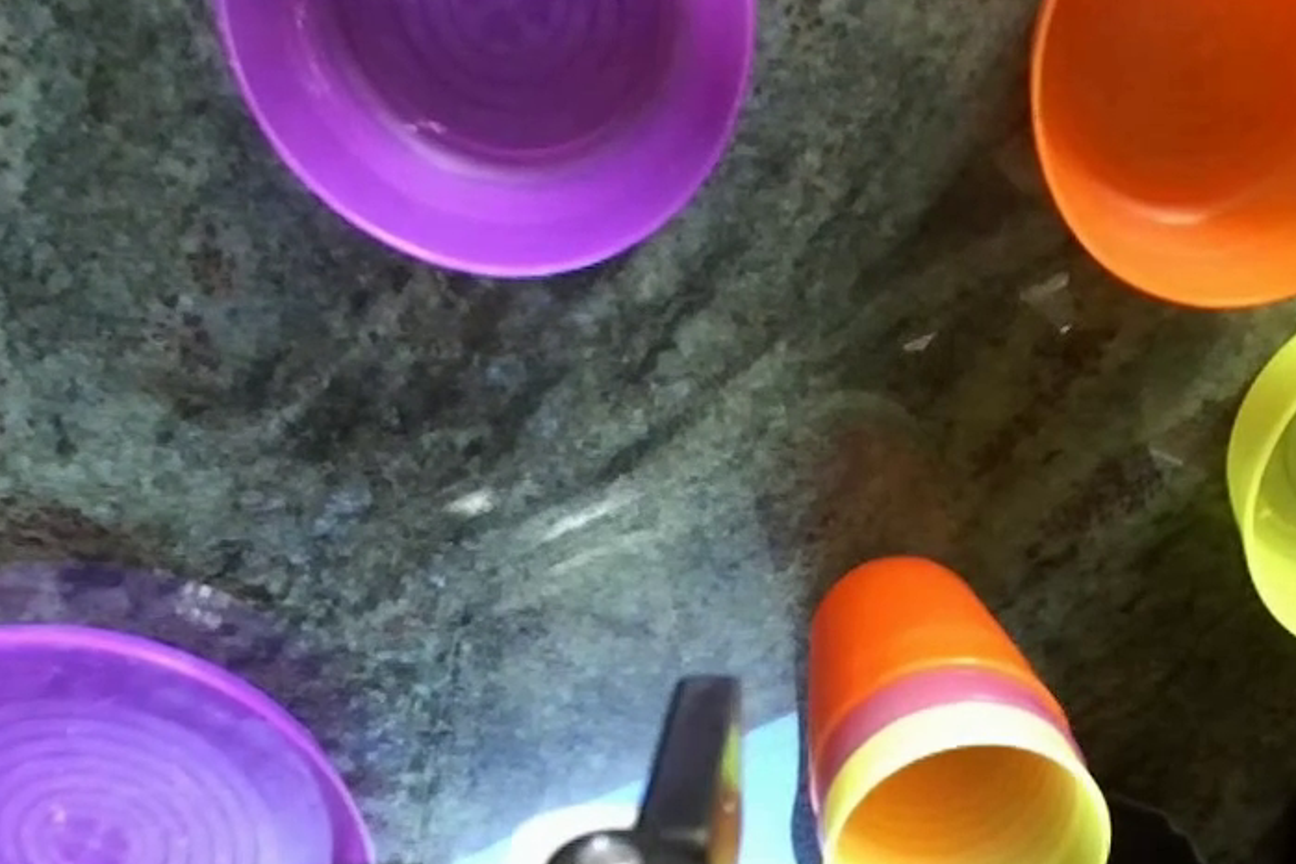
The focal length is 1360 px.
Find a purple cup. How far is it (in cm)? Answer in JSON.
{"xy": [488, 62], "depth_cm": 35.5}
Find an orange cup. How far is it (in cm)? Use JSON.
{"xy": [1261, 43], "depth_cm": 38.2}
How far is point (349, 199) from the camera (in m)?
0.33
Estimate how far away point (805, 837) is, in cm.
50.1
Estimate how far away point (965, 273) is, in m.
0.41
